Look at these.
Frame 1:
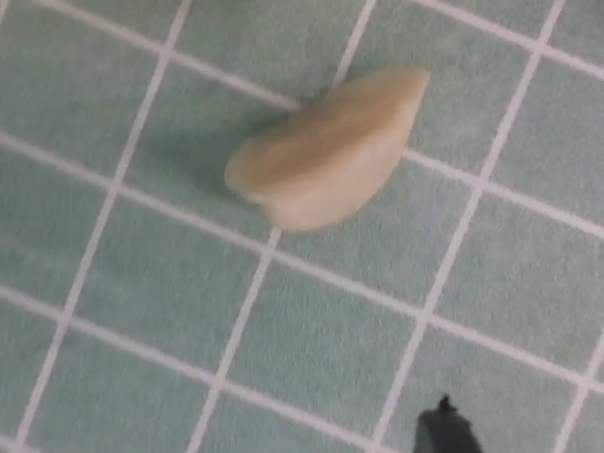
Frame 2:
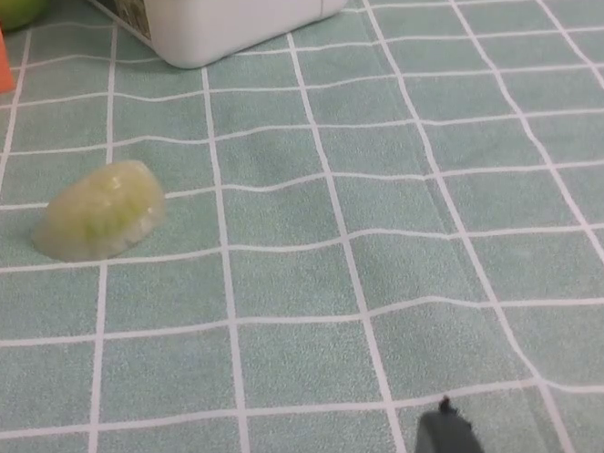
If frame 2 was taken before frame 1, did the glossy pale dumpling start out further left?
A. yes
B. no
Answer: A.
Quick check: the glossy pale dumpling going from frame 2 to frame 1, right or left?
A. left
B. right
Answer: B.
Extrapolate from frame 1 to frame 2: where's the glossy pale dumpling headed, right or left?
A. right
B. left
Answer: B.
